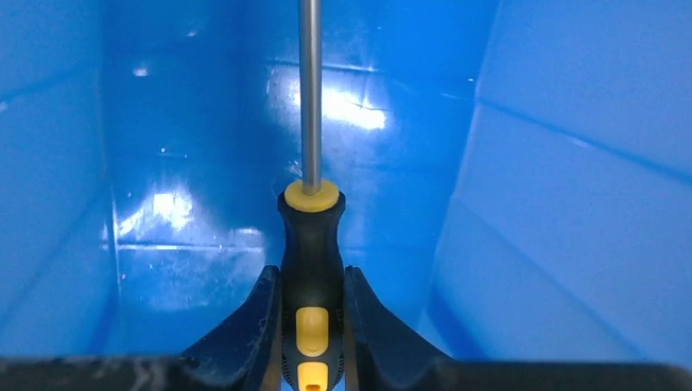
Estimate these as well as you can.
Out of pixel (410,359) and pixel (311,28), which is closer in? Reply in plain English.
=> Pixel (410,359), by the look of it.
Distance of pixel (183,188) from the lens, in metres? Reply in plain English.
=> The depth is 0.176 m.
Pixel (383,358) is how far from the camera, in metres? Reply in plain English.
=> That's 0.075 m.
distance from camera to pixel (261,331), in metres? Reply in plain English.
=> Its depth is about 0.091 m.
